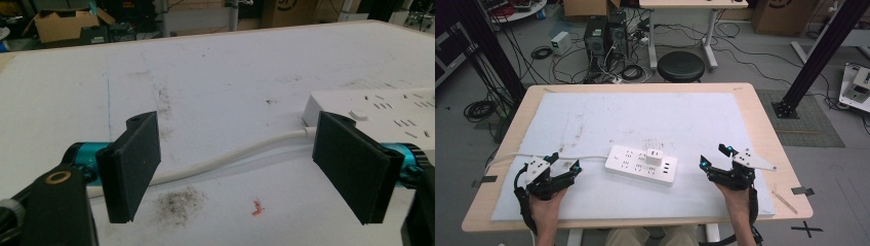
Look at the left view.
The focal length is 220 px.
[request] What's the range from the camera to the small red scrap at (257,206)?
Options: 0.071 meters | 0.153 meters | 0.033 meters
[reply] 0.153 meters
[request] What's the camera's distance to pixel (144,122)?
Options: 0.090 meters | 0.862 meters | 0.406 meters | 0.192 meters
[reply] 0.090 meters
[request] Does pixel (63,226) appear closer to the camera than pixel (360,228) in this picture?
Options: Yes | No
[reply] Yes
